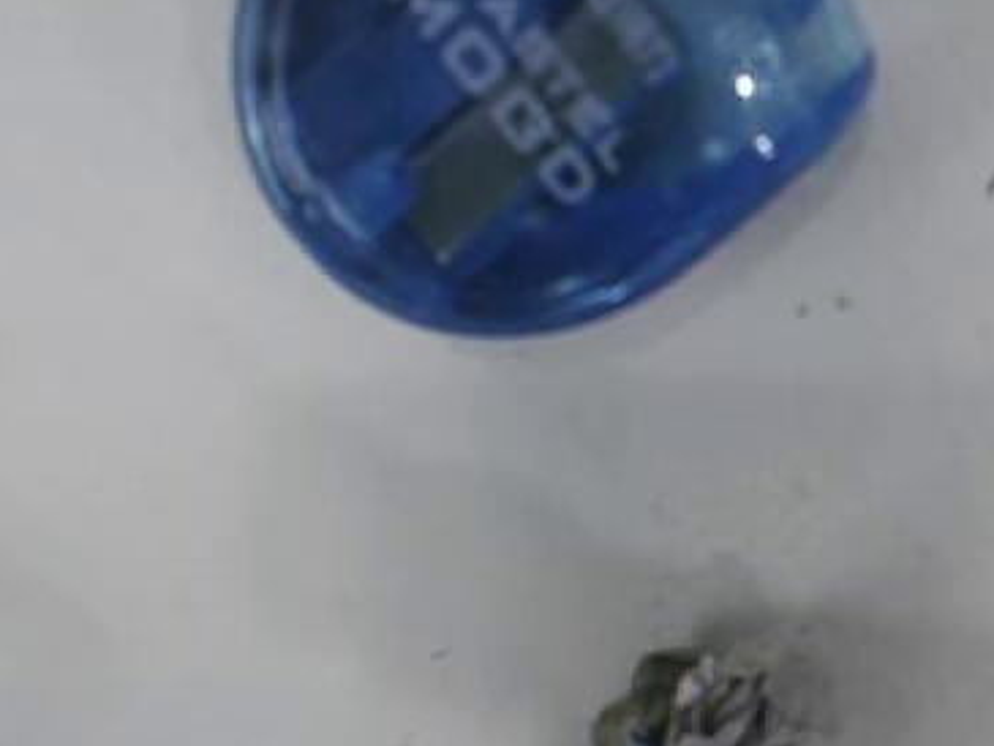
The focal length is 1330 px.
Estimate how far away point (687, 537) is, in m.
0.118
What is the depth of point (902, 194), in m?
0.108
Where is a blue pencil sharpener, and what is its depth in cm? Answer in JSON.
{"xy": [554, 121], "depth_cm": 8.7}
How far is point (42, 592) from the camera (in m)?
0.118
